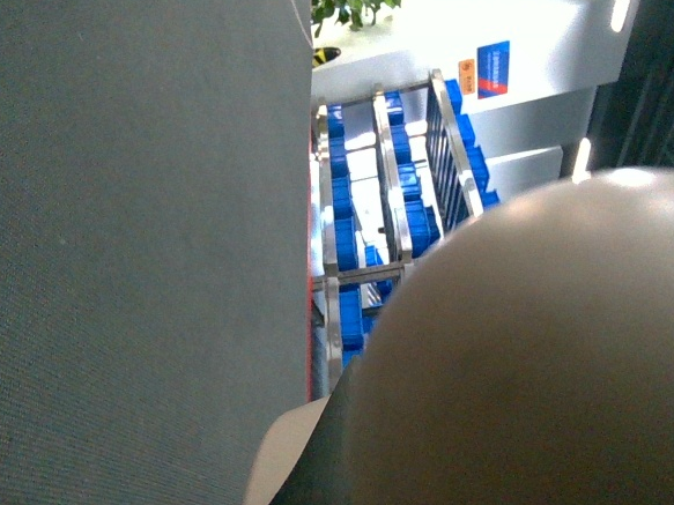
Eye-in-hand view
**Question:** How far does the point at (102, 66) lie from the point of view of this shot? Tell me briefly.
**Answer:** Depth: 31.7 cm.

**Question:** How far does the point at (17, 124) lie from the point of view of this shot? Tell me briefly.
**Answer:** Depth: 23.6 cm.

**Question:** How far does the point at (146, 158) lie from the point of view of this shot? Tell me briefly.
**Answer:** Depth: 35.4 cm.

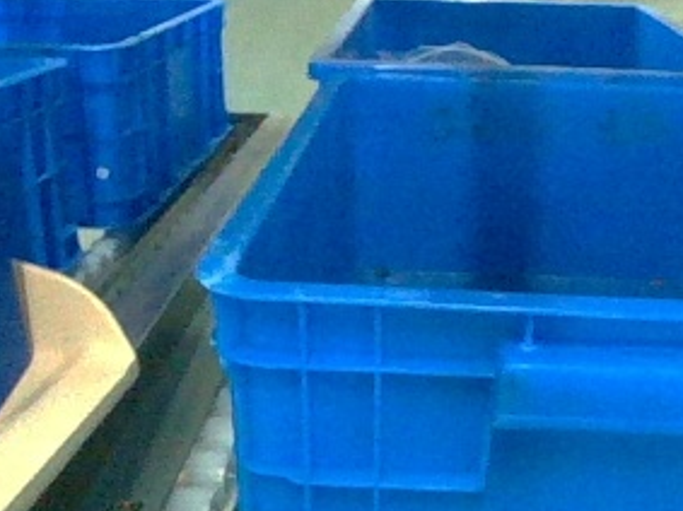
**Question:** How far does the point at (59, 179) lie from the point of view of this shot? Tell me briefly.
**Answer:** Depth: 77.7 cm.

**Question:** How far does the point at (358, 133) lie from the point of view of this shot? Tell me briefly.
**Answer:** Depth: 73.4 cm.

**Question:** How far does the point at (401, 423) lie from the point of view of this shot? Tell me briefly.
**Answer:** Depth: 34.5 cm.

